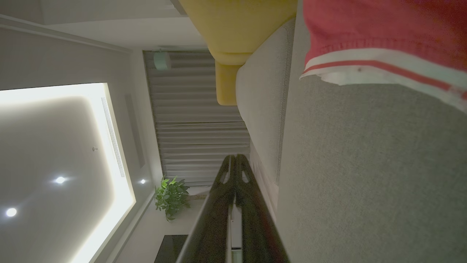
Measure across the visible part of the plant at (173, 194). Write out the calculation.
Physical span: about 69.2 cm
Edge pixels: (156, 208), (185, 185)
Apparent span = sqrt((185 - 156)^2 + (208 - 185)^2) = 37 px
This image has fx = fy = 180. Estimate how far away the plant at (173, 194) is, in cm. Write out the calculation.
Distance from the camera = focal length * physical span / apparent span = 180 * 69.2 / 37 = 336.6 cm
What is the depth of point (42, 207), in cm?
176.3
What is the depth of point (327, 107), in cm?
21.1
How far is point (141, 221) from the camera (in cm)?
336.0
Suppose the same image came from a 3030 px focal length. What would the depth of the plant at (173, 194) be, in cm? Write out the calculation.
Distance from the camera = focal length * physical span / apparent span = 3030 * 69.2 / 37 = 5666.9 cm
